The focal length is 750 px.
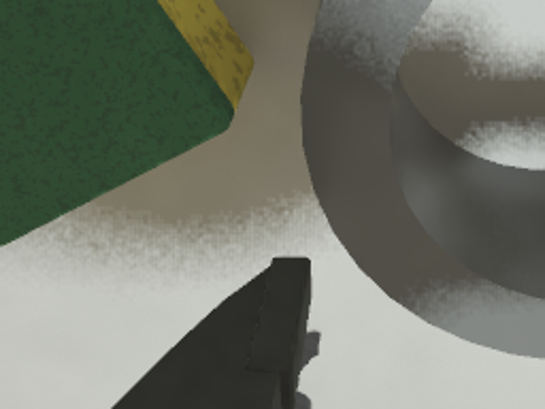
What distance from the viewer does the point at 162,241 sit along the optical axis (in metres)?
0.20

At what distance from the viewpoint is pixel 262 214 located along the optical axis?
0.19 metres

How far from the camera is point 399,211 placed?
0.13m

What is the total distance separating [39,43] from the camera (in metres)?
0.14
